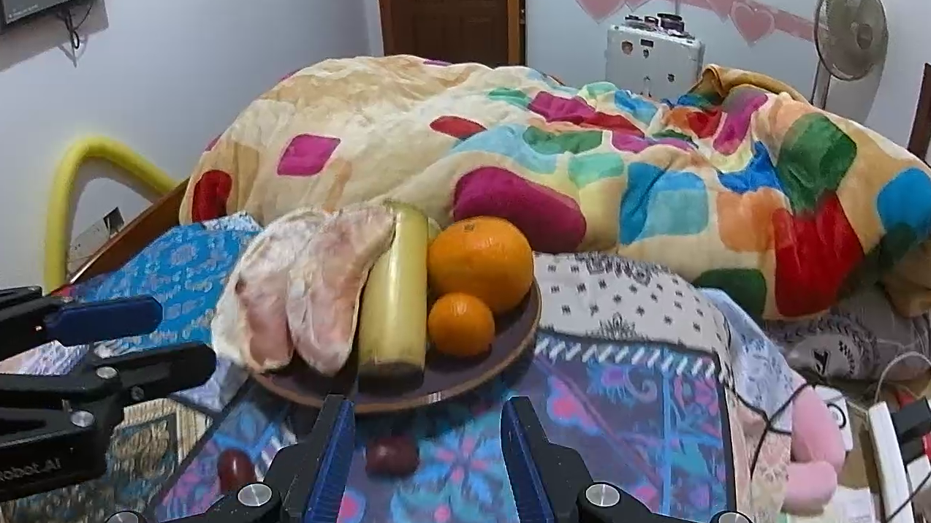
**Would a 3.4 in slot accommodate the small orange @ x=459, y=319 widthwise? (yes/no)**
yes

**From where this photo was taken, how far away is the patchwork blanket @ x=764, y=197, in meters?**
Looks like 0.451 m.

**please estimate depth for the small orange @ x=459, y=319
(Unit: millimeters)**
Close to 236 mm.

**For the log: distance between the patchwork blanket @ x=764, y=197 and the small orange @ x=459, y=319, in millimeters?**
Best guess: 494 mm.

